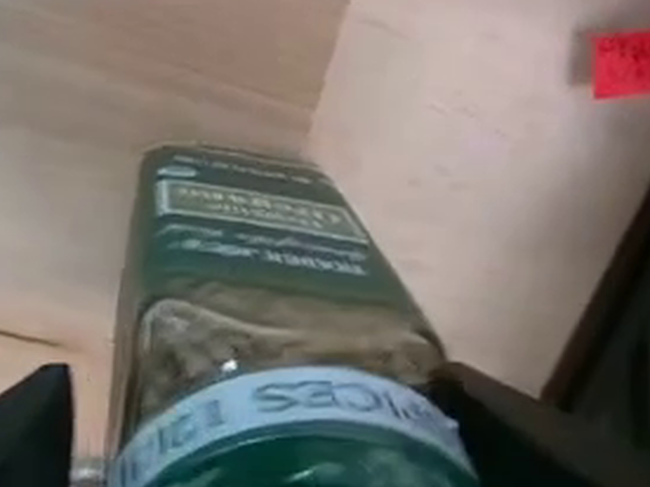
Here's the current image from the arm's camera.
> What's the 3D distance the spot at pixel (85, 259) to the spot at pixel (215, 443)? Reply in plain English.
They're about 0.11 meters apart.
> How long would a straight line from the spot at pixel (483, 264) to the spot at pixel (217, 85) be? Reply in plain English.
Best guess: 0.08 meters.
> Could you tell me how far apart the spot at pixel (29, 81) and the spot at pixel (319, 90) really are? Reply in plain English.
0.06 meters
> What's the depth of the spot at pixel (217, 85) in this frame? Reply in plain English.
Maybe 0.17 meters.
